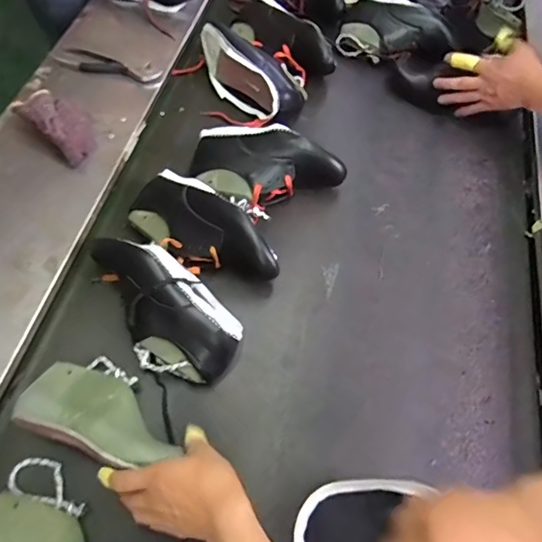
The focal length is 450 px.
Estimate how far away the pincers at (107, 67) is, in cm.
82.7
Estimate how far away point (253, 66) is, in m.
0.816
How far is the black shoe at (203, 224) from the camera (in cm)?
66.6
